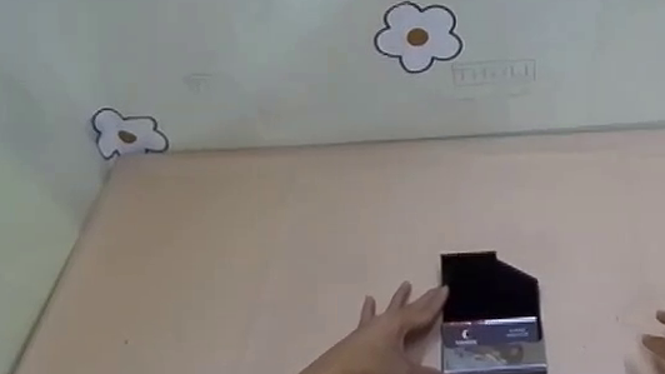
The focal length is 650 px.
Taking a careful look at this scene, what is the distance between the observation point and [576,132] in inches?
30.09

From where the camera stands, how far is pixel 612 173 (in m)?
0.69

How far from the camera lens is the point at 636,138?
731 millimetres

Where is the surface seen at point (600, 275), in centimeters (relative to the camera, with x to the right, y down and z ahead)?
(26.2, 8.7, 60.5)

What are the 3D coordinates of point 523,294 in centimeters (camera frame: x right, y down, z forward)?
(18.3, 10.4, 61.3)

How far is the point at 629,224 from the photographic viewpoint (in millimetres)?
634

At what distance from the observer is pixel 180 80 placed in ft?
2.59

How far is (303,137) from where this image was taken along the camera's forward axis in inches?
32.75

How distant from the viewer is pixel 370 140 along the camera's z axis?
0.82m

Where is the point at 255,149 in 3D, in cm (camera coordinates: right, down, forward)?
(-8.8, -4.4, 85.2)

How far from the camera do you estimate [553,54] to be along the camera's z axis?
673 millimetres

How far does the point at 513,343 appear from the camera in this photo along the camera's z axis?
583 mm
